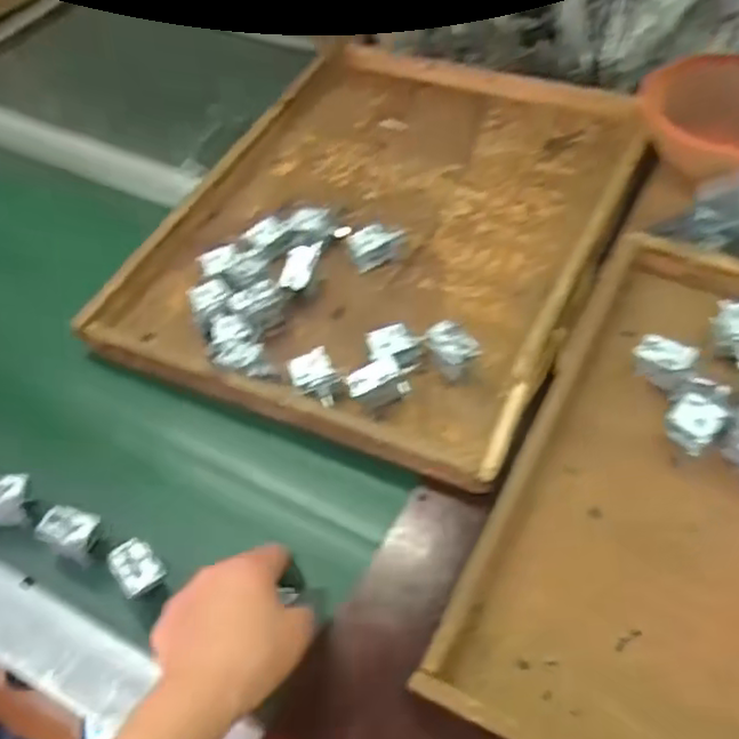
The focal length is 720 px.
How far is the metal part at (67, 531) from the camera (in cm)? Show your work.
Edge pixels: (39, 521), (95, 543)
Actual span ≈ 4.5 cm
Apparent span = √((95 − 39)² + (543 − 521)²) = 60 px
Depth = focal length × actual span ÷ apparent span = 720 × 4.5 ÷ 60 = 54.0 cm
